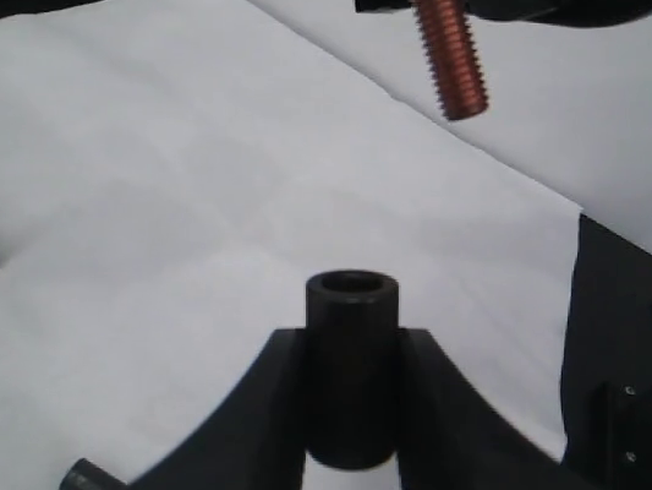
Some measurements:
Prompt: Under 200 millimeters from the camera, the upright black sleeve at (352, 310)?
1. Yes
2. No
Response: 1. Yes

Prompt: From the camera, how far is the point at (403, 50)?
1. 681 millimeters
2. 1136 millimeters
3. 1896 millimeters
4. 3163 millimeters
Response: 1. 681 millimeters

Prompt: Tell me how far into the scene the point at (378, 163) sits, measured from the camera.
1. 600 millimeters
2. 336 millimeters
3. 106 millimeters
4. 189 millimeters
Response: 1. 600 millimeters

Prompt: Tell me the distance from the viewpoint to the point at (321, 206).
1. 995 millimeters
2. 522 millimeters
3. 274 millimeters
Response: 2. 522 millimeters

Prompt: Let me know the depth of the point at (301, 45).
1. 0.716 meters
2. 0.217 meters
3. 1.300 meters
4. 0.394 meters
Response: 1. 0.716 meters

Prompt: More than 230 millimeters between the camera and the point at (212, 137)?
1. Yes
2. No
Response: 1. Yes

